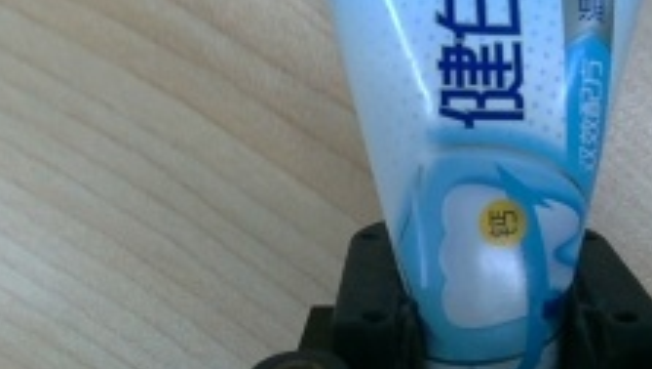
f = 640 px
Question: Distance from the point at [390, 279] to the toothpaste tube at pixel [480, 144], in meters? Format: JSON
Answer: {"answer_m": 0.022}

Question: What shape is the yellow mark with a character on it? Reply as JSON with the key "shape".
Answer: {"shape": "circle"}

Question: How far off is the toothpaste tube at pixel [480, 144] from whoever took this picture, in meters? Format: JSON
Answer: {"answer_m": 0.073}

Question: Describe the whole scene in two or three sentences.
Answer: A light blue and white tube with dark blue Chinese characters and a tooth picture on it is at the right side of the view, between black gripper parts at the bottom. Behind it is a pale surface with a wood grain pattern.

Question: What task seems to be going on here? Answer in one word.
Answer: Grasping

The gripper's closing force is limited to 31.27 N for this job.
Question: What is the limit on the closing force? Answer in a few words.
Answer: 31.27 N

